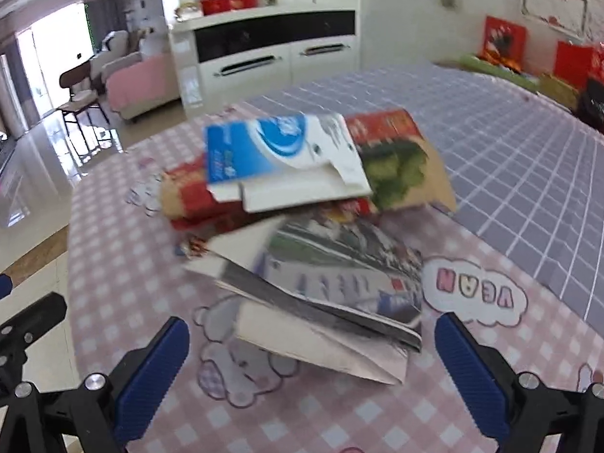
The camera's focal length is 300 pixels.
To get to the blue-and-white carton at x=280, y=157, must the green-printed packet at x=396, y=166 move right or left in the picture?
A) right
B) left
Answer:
B
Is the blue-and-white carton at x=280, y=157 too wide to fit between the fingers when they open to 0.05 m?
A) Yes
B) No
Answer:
A
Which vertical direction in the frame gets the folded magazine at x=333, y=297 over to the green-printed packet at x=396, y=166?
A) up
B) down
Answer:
A
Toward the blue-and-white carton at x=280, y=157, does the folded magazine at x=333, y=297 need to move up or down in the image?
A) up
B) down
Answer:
A
